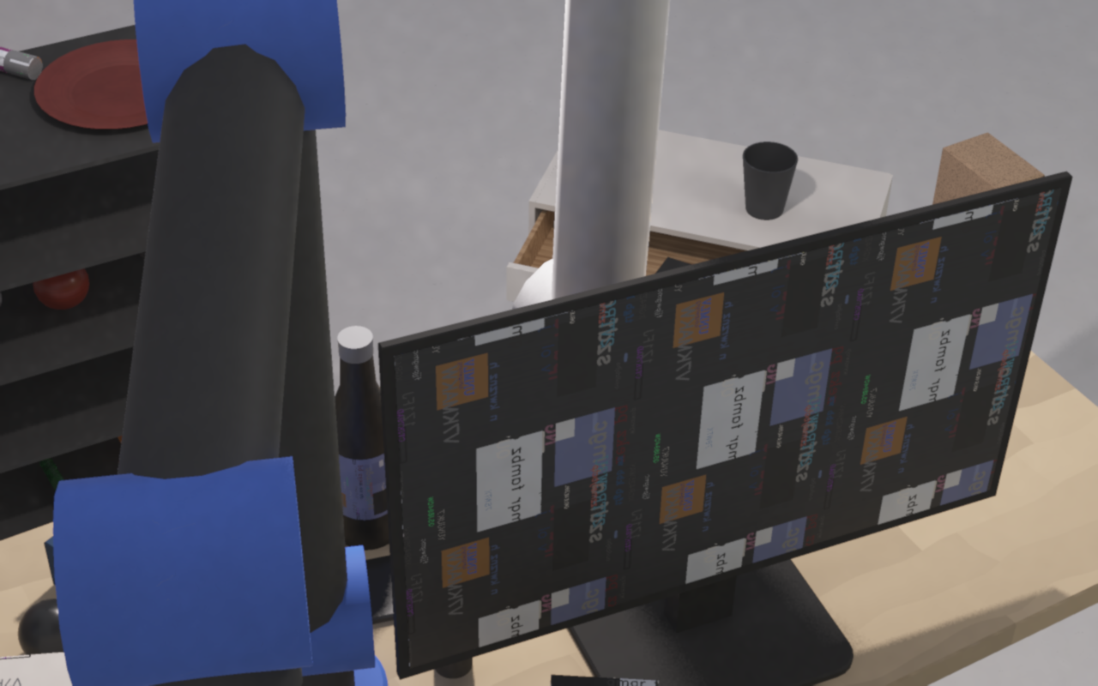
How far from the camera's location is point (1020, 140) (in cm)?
391.8

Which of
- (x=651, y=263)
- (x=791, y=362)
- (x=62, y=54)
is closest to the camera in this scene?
(x=791, y=362)

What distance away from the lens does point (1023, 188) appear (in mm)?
1426

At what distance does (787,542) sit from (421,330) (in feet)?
6.177

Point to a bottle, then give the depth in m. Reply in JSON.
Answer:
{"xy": [360, 442], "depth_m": 1.614}

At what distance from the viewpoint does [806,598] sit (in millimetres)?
1651

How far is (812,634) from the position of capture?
5.310 feet

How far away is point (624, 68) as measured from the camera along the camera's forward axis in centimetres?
147.6

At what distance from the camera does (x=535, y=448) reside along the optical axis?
1387 mm

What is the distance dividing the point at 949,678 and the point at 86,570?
2.185 m

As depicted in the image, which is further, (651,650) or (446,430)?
(651,650)

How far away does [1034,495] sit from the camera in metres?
1.771

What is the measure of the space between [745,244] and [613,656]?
141.1 cm

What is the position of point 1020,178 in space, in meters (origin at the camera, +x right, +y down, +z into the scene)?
(0.677, -0.236, 2.651)

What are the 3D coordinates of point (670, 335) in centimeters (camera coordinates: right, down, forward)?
(9.0, -0.5, 137.0)

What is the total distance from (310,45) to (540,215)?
6.656ft

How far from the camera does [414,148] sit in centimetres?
385.7

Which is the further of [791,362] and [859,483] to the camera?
[859,483]
